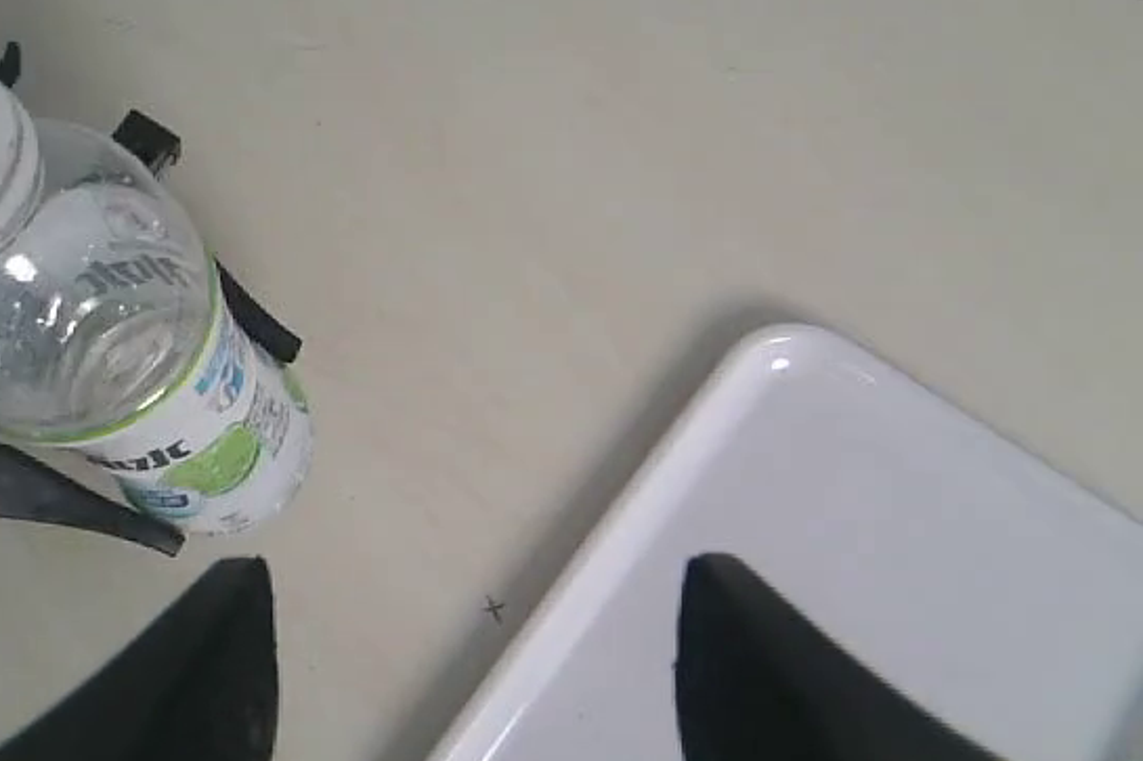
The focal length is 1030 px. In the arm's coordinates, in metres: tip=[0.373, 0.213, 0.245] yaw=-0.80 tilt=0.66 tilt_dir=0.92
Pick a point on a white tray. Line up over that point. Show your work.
White tray: at (894, 512)
Spot straight below the gripper: (536, 652)
Offset right in the picture ≈ 0.132 m
Offset up in the picture ≈ 0.053 m
Picture right, in the arm's axes = (cos(yaw), sin(yaw)) = (cos(-0.80), sin(-0.80)) = (0.697, -0.717)
Picture up, in the arm's axes = (-sin(yaw), cos(yaw)) = (0.717, 0.697)
Move = offset right * picture right + offset up * picture up = 0.132 * (0.697, -0.717) + 0.053 * (0.717, 0.697) = (0.130, -0.058) m
Target = tip + move = (0.373, 0.213) + (0.130, -0.058) = (0.503, 0.155) m
Distance to move = sqrt(0.130^2 + (-0.058)^2) = 0.142 m
Lined up to begin with (within 0.02 m)? 0.142 >= 0.02, so no
